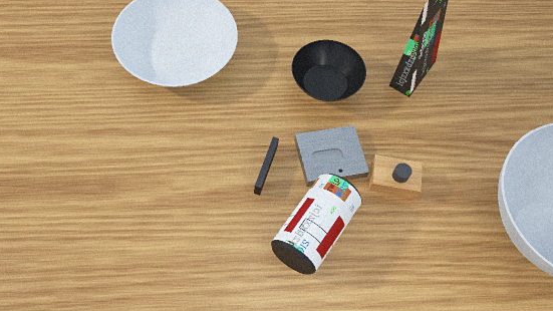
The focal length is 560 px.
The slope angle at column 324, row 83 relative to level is 0°.
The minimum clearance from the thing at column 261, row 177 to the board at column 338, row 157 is 0.026 metres.
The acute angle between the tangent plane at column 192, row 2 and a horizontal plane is 50°.
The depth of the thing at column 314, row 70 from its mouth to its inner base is 0.032 metres.
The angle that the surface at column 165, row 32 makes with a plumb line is 87°.
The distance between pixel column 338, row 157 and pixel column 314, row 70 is 0.155 metres.
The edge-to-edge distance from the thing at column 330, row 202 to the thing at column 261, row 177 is 0.056 metres.
